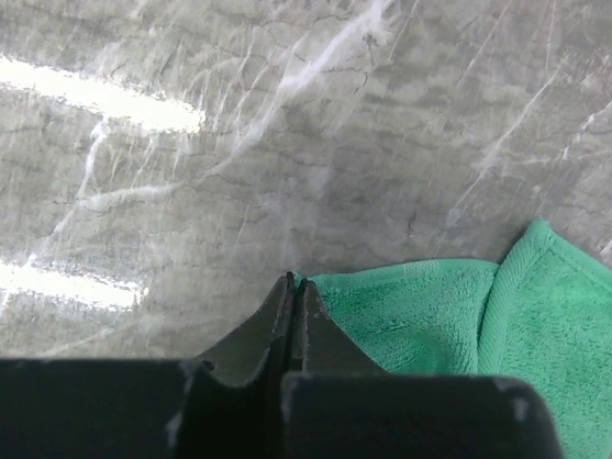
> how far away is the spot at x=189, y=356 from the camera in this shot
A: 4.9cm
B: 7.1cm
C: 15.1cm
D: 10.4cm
C
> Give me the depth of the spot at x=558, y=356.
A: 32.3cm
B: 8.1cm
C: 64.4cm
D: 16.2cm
D
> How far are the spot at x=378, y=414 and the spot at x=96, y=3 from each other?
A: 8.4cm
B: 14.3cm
B
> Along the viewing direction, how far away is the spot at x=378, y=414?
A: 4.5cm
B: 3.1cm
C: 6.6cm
B
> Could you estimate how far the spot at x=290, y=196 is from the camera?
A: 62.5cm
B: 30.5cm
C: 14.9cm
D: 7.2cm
C
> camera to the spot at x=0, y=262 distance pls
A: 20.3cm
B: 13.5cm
B
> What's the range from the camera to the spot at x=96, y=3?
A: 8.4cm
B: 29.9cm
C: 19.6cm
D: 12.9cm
D
